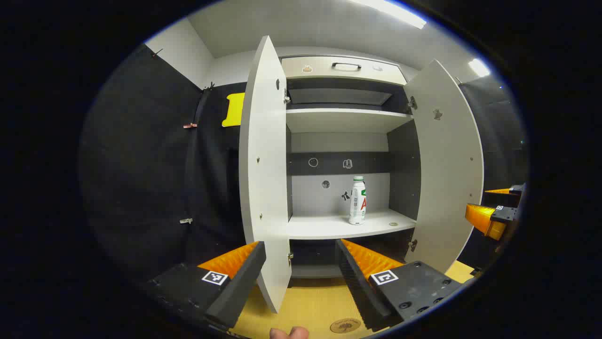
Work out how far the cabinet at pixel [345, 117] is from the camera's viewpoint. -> 20.9 inches
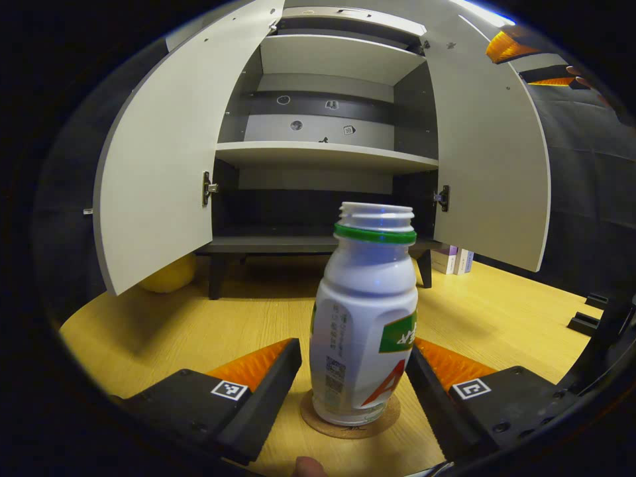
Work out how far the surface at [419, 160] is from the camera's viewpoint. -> 13.7 inches
